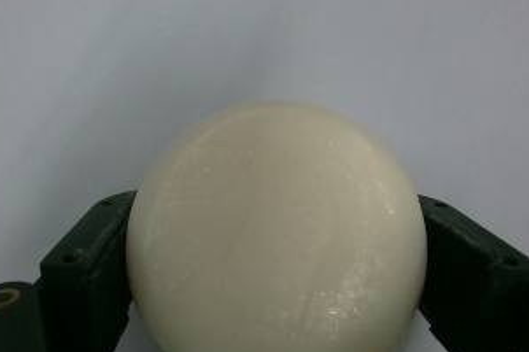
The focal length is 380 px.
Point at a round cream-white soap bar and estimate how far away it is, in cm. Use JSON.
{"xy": [277, 239], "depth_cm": 7.2}
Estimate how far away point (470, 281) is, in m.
0.07
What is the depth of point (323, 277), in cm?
7.0
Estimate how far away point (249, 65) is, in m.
0.13
